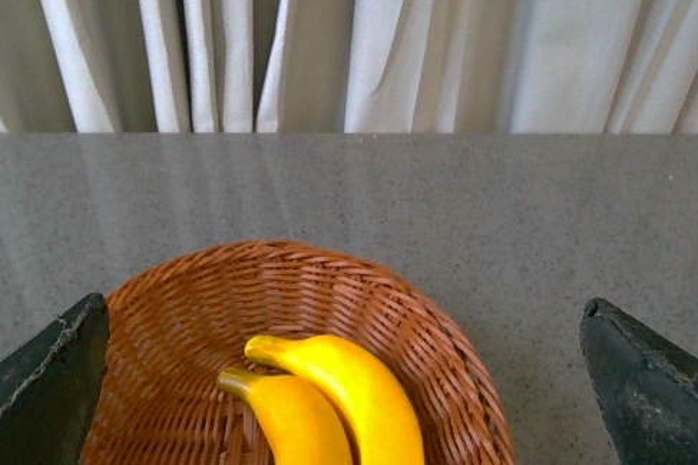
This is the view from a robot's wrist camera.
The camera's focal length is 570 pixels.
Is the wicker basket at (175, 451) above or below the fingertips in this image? In the image, the wicker basket at (175, 451) is below the fingertips.
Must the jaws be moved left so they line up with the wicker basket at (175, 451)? Yes.
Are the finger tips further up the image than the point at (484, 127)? No.
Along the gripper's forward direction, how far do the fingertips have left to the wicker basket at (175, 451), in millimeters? ~127 millimeters.
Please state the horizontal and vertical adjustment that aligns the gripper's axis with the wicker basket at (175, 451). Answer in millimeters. 78 millimeters left and 223 millimeters down.
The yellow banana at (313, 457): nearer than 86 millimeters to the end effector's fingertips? No.
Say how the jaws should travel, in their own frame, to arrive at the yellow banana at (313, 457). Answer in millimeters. 1 millimeter left, 180 millimeters down and 95 millimeters forward.
